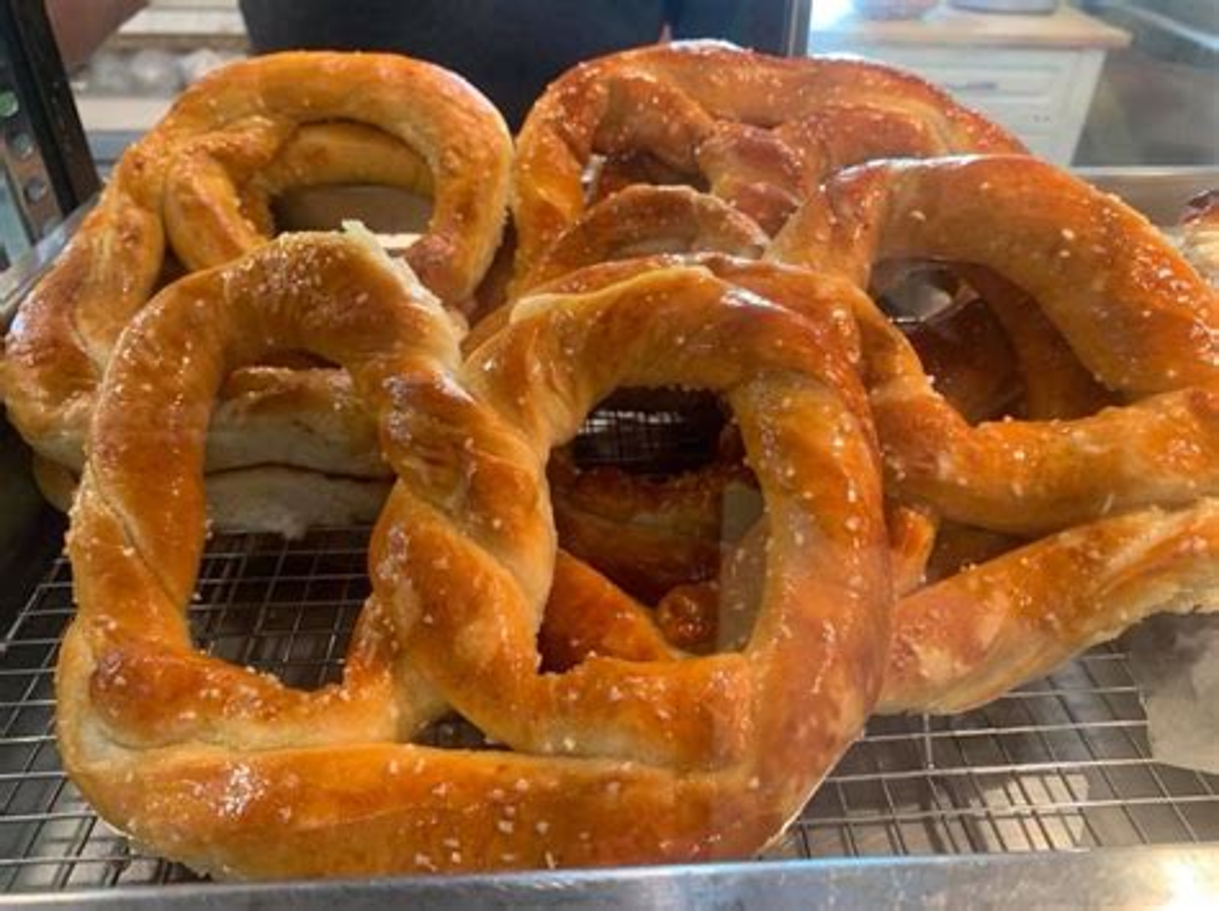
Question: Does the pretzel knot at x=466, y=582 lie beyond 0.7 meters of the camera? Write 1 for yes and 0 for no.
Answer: 0

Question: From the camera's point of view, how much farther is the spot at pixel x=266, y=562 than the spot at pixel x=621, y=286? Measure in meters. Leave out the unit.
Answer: 0.059

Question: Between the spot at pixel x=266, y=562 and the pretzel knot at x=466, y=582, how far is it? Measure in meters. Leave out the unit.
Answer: 0.102

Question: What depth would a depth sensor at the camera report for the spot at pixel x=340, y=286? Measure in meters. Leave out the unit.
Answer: 0.373

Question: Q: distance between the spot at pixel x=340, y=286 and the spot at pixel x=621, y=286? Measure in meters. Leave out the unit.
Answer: 0.060

